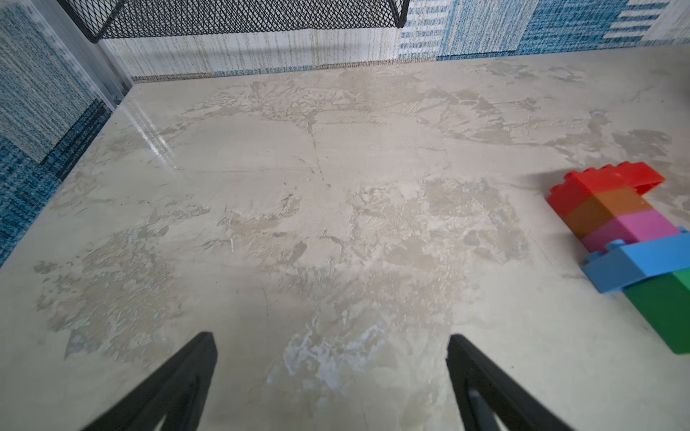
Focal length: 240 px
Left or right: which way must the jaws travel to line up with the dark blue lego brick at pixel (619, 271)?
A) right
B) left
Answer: A) right
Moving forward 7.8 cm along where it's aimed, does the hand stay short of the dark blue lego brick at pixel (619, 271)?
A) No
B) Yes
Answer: A) No
